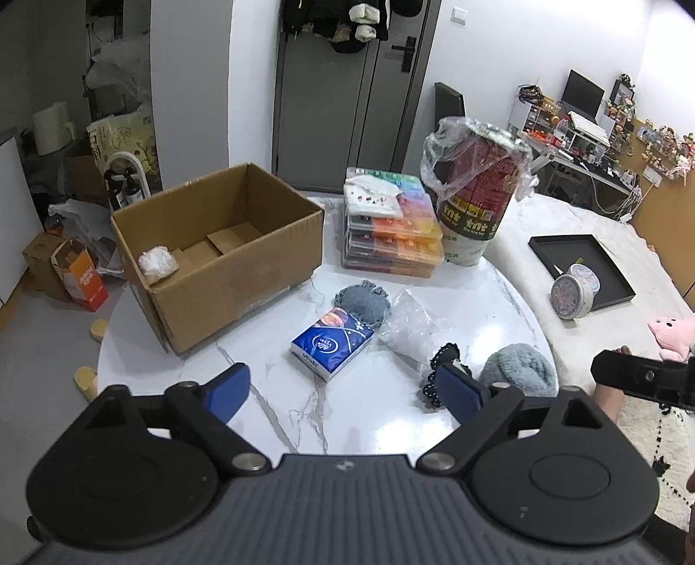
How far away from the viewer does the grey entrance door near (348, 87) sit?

about 1518 millimeters

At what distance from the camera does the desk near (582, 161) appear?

about 1427 millimeters

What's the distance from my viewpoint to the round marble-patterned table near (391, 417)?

about 292 millimeters

